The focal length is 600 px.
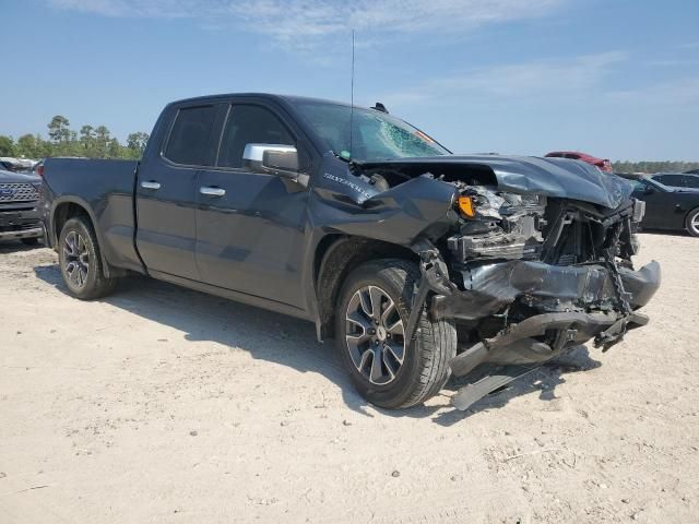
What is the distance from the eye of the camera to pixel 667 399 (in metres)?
3.86

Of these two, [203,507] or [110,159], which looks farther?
[110,159]

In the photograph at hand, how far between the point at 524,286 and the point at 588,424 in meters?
0.94

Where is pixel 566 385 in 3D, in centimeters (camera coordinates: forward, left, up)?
(408, -147, -84)

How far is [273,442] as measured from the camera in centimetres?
330

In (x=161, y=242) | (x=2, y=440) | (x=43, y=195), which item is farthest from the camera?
(x=43, y=195)

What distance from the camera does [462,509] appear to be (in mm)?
2709

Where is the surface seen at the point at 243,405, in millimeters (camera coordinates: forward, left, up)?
(3742, 660, -890)

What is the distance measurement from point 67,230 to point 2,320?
47.6 inches

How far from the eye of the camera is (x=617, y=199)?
382 centimetres

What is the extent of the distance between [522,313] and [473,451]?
2.70 feet

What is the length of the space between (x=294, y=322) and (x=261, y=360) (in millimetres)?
1036

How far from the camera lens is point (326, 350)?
4.75 m

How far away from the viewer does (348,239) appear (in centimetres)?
379

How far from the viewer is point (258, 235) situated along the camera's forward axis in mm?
4316

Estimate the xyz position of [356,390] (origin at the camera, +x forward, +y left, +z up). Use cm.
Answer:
(388, -5, -82)

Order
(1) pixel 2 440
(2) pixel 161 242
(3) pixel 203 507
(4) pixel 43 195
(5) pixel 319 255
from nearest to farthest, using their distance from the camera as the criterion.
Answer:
(3) pixel 203 507 < (1) pixel 2 440 < (5) pixel 319 255 < (2) pixel 161 242 < (4) pixel 43 195

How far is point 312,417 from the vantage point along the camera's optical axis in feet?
11.8

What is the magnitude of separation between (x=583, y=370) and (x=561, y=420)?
0.92 meters

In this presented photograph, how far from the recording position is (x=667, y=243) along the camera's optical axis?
432 inches

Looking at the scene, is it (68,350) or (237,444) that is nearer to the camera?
(237,444)

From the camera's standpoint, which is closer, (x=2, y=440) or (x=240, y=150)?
(x=2, y=440)

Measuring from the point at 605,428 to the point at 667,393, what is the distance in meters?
0.77
